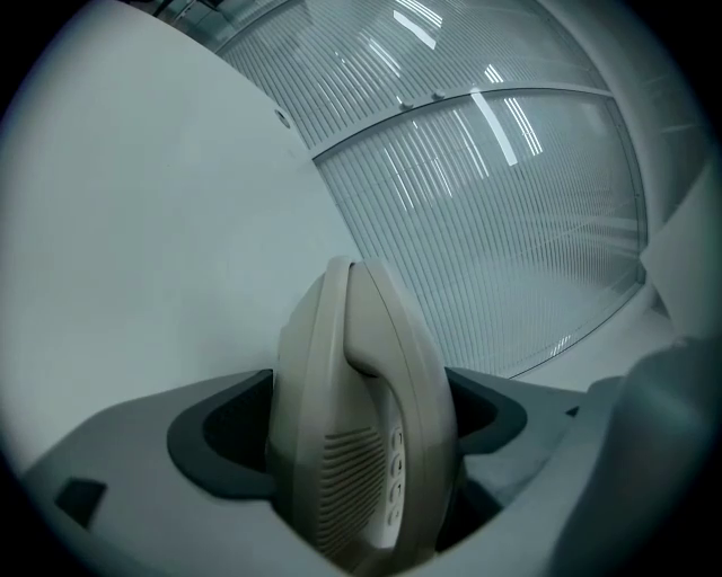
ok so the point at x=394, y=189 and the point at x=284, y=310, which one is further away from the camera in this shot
the point at x=394, y=189

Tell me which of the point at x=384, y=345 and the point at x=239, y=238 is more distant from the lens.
the point at x=239, y=238

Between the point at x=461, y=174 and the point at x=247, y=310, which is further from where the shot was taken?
the point at x=461, y=174

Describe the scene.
A beige telephone with a handset and a column of buttons sits between the dark-padded fingers of a grey gripper. Behind it are a plain white surface and a ribbed, glossy panel reflecting bright strip lights. The wide-angle view is dark at the corners.

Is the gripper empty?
No, it isn't.

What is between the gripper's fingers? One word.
Telephone

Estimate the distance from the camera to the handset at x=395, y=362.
approx. 78 mm

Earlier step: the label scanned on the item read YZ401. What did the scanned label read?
The scanned label read YZ401.

